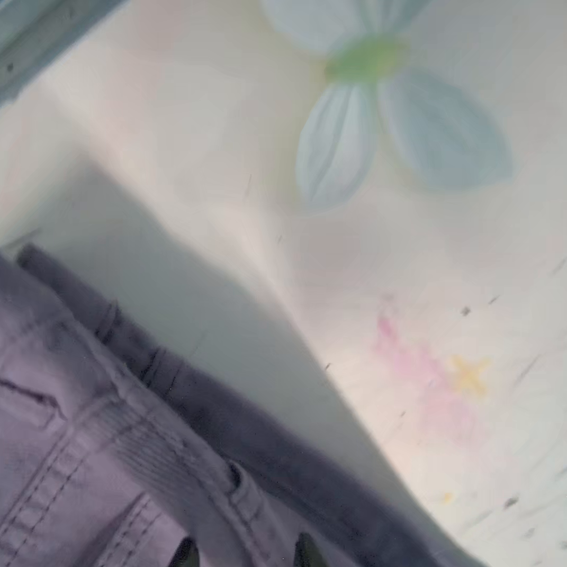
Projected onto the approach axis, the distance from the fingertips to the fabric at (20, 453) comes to 2.8 cm.
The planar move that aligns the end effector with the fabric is 7.3 cm to the left and 0.3 cm up.
